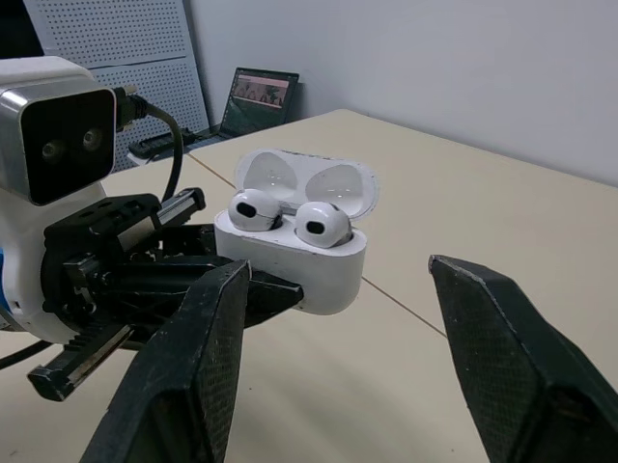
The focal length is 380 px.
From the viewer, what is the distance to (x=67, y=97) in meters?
0.13

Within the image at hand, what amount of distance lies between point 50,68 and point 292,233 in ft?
0.35

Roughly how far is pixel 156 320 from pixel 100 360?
2.1 cm

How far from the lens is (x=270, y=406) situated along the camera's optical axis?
266mm

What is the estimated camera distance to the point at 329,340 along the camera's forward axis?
0.31 m

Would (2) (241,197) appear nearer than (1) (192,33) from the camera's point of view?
Yes

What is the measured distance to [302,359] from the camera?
0.980 feet

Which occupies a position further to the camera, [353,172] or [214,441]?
[353,172]

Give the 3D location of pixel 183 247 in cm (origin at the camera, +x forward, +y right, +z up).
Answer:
(18.1, -5.9, -0.7)

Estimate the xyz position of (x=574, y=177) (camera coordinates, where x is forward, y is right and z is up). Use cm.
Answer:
(55.0, 39.2, 8.2)

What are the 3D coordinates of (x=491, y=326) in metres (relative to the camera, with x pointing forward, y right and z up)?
(0.071, 0.035, -0.018)

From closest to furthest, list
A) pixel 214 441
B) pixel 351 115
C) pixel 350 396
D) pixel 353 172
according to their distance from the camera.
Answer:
pixel 214 441, pixel 353 172, pixel 350 396, pixel 351 115

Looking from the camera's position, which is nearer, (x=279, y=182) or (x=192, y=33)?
(x=279, y=182)

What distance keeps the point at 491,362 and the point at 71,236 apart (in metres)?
0.14

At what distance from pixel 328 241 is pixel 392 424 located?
18.5 centimetres

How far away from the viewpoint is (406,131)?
740 millimetres

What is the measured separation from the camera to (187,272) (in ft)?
0.46

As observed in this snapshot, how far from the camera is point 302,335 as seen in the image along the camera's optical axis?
32.0 centimetres

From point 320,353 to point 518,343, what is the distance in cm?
25.4

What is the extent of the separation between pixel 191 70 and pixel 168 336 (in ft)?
4.17

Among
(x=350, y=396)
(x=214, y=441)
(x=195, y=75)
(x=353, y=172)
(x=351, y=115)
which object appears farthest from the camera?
(x=195, y=75)

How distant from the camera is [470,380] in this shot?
82 mm

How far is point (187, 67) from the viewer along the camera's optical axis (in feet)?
3.82
